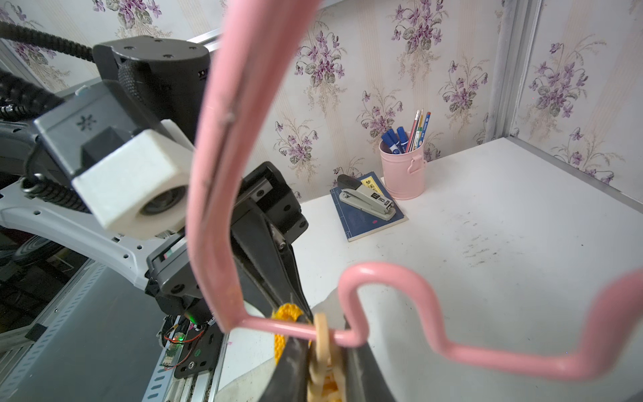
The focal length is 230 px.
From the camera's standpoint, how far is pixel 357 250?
45.7cm

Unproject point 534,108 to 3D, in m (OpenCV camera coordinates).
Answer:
(0.503, -0.203, 0.538)

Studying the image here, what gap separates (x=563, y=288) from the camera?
31.0 centimetres

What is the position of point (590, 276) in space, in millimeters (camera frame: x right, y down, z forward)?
(370, 100, 312)

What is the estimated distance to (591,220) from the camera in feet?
1.207

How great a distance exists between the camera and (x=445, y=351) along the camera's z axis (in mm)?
72

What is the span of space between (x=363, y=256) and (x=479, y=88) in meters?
0.513

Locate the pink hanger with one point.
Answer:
[215,175]

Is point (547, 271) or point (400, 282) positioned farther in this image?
point (547, 271)

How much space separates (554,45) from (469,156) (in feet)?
0.810

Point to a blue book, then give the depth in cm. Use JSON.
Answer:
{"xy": [356, 221], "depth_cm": 50.2}

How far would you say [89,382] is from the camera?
0.402 m

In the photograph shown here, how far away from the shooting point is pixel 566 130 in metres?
0.479

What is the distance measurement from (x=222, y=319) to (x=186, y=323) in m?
0.433

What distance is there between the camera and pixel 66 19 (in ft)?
1.391

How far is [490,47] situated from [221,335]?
2.664 feet

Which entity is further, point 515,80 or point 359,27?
point 515,80

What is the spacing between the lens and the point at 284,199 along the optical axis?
173mm
